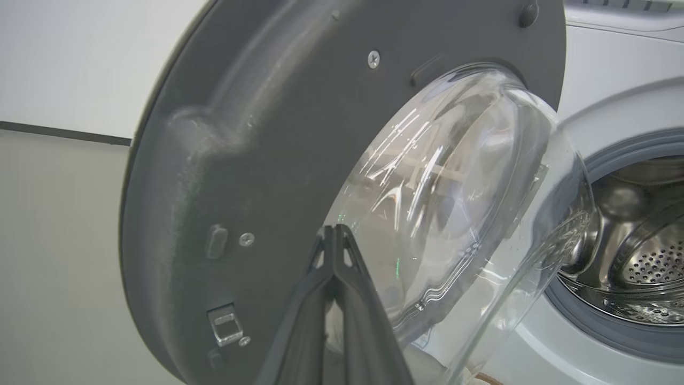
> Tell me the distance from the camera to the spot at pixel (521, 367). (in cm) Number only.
43.7
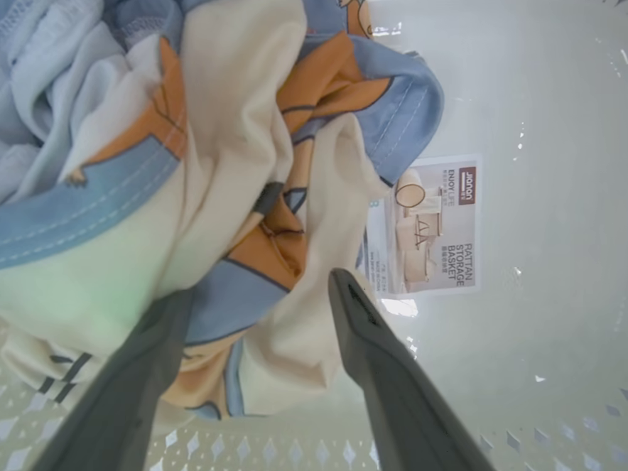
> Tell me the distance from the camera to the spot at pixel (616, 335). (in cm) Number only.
14.8
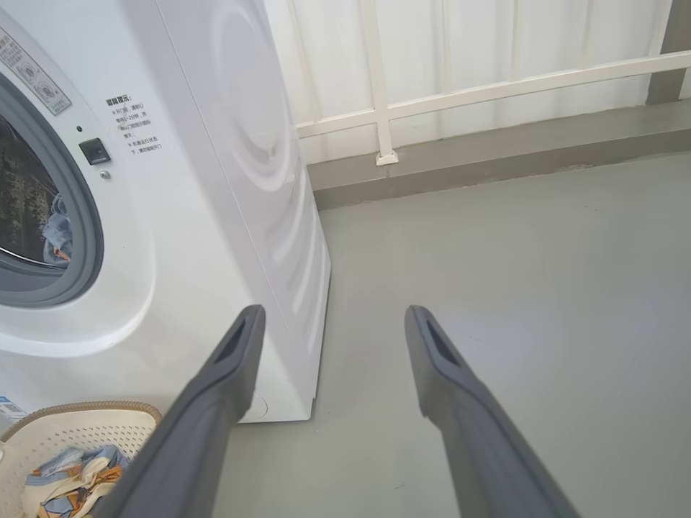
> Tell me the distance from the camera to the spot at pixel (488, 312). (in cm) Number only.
62.8
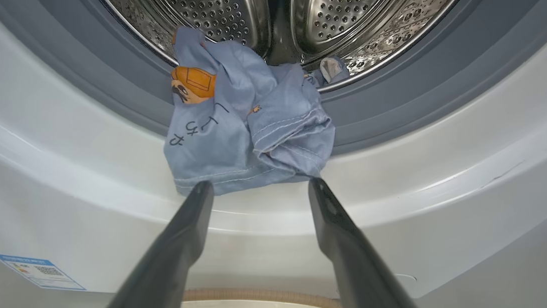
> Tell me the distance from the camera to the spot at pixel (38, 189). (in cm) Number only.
16.5
